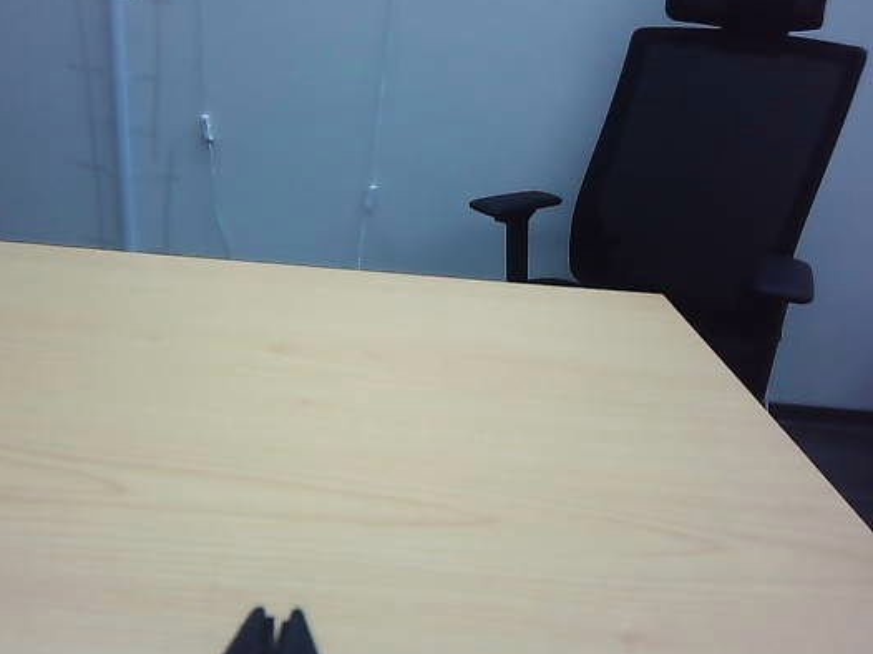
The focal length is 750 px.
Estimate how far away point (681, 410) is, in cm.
51.1
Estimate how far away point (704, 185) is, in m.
1.444
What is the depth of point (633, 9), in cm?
162.5
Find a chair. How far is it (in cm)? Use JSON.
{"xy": [716, 170], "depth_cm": 142.9}
